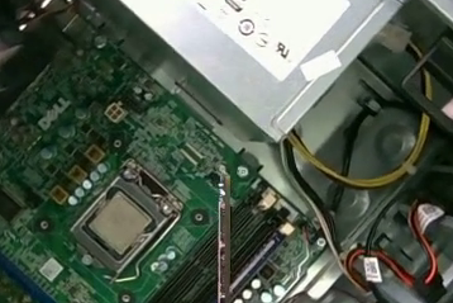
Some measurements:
### To blur out the processor socket for privacy, which half of the image should I blur, left or right?
left

### If the camera had to dodge the processor socket, which way should it dodge, right or left?
right

